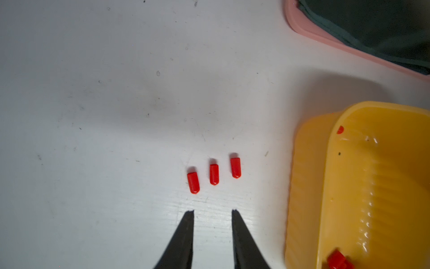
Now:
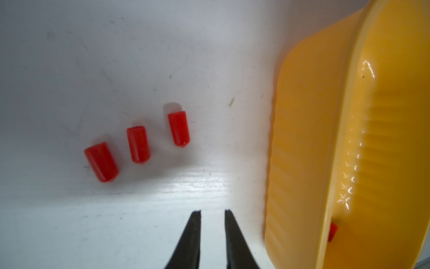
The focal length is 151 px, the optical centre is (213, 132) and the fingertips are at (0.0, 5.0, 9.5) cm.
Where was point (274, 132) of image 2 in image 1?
[293, 174]
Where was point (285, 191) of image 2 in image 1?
[299, 216]
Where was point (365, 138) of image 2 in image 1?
[375, 188]
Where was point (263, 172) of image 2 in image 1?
[285, 202]
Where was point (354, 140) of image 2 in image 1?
[366, 189]
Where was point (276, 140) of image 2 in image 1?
[294, 180]
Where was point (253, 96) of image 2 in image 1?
[280, 151]
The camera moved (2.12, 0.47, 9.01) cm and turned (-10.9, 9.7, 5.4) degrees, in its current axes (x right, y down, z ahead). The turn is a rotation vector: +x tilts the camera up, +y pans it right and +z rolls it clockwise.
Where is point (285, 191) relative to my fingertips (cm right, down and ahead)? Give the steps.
Match in image 1: (299, 216)
Lens distortion: small, but non-square pixels can throw off triangulation
Depth ≈ 12.0 cm
Right of the camera ≈ 5.8 cm
Down from the camera ≈ 4.5 cm
Offset = (right, down, depth) - fingertips = (5.8, 4.5, 12.0) - (0.0, 5.0, 9.5) = (5.8, -0.5, 2.5) cm
Would the fingertips close on that exact spot? no
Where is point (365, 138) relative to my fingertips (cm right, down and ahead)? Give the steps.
Match in image 1: (375, 188)
Lens distortion: small
Corrected for the turn = (375, 188) rotated by (10.9, -9.7, -5.4) degrees = (326, 140)
Disparity in x = 326 - 365 = -39 px
Pixels from centre = 326 - 213 = 113 px
Depth = (focal length × move right - pixels from centre × move ahead) / disparity = (151 × 2.12 - 113 × 9.01) / (-39) = (320.12 - 1018.13) / (-39) = -698.01 / (-39) = 17.9 cm
Right of the camera ≈ 18.2 cm
Down from the camera ≈ 0.7 cm
Offset = (right, down, depth) - fingertips = (18.2, 0.7, 17.9) - (0.0, 5.0, 9.5) = (18.2, -4.3, 8.4) cm
Would the fingertips close on that exact spot? no
